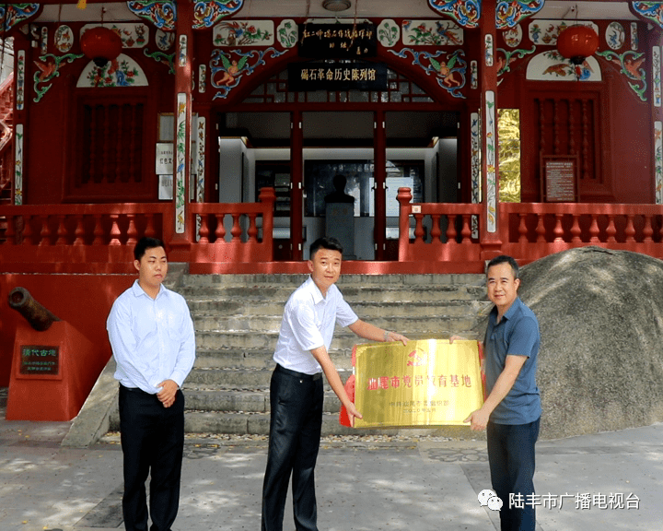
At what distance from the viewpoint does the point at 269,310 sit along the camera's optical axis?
24.9ft

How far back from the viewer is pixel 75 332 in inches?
254

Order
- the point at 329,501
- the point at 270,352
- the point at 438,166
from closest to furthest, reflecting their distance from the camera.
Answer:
the point at 329,501 → the point at 270,352 → the point at 438,166

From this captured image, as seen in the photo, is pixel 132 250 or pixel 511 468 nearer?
pixel 511 468

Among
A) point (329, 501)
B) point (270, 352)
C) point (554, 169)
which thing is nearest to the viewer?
point (329, 501)

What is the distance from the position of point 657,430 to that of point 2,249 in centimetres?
800

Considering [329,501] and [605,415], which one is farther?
[605,415]

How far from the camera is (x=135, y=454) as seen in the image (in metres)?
3.14

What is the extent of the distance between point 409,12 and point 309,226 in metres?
5.76

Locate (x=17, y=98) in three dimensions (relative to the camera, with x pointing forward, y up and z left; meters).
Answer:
(10.16, 2.55, 4.78)

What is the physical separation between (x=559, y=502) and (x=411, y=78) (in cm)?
774

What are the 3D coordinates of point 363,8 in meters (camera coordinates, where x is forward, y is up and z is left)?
(9.80, 3.77, -0.47)

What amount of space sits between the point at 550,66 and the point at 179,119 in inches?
219

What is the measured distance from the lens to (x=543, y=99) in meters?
10.1

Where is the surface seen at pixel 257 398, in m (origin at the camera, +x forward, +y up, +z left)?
(5.93, -1.18, 0.66)

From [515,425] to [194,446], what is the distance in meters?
3.12

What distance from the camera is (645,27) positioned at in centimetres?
1005

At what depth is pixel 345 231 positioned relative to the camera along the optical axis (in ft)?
46.8

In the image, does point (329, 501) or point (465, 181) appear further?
point (465, 181)

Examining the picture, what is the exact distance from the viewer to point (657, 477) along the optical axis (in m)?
4.32

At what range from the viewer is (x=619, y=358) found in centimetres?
564

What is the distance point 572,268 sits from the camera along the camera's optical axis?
6.68m

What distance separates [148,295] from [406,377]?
131 centimetres
